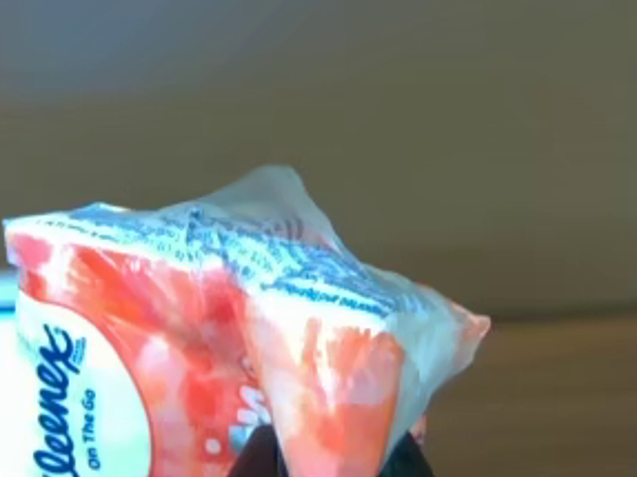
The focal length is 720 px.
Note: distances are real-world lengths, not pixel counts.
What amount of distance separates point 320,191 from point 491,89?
0.218 feet

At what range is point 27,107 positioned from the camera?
8.48 inches

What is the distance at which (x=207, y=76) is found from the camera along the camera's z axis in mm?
214

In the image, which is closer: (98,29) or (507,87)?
(98,29)

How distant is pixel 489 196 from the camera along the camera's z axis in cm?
25.6

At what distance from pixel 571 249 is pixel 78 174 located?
18.4cm

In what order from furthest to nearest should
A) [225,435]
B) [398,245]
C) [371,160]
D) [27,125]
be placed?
[398,245] → [371,160] → [27,125] → [225,435]

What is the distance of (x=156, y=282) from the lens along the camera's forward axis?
97mm

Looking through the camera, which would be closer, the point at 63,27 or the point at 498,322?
the point at 63,27

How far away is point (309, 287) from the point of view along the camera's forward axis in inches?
3.41

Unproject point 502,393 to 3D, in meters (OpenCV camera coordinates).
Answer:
(0.072, 0.060, 0.280)

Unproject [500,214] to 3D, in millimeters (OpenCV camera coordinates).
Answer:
(67, -9, 263)

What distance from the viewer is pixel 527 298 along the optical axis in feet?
0.98

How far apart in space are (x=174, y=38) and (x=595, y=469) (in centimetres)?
20.4

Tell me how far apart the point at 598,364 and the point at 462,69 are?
0.468 ft

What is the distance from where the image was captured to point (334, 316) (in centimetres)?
8.1

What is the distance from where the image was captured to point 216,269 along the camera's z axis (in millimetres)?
95

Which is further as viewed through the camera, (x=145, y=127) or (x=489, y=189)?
(x=489, y=189)

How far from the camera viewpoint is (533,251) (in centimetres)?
27.9

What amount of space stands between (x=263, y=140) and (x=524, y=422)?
0.14m

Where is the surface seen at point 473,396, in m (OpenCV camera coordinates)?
(0.060, 0.060, 0.279)

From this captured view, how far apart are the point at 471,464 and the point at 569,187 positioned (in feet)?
0.34

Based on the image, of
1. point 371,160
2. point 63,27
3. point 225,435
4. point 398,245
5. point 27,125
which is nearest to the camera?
point 225,435
